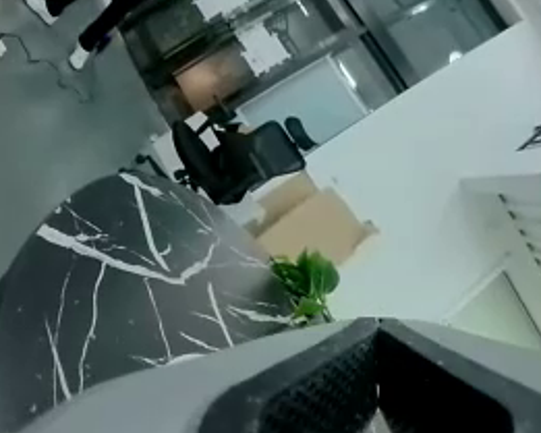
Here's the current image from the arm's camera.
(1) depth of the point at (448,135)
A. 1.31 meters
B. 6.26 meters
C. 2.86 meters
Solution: C. 2.86 meters
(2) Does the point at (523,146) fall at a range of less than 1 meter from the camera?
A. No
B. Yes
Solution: A. No
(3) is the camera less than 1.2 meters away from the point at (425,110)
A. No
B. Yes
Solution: A. No
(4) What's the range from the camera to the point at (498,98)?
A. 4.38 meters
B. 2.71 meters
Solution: B. 2.71 meters
